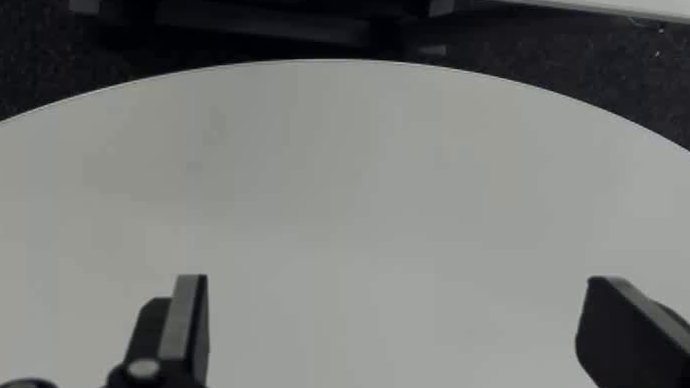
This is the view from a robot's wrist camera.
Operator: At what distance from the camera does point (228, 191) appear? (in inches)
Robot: Approx. 17.9 in.
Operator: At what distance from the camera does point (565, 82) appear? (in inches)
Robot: Approx. 50.5 in.
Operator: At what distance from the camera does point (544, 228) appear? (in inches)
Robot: Approx. 20.3 in.
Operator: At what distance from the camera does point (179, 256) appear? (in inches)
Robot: Approx. 17.9 in.
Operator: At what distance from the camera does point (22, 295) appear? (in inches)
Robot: Approx. 17.0 in.
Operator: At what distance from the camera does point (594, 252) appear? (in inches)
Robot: Approx. 20.8 in.
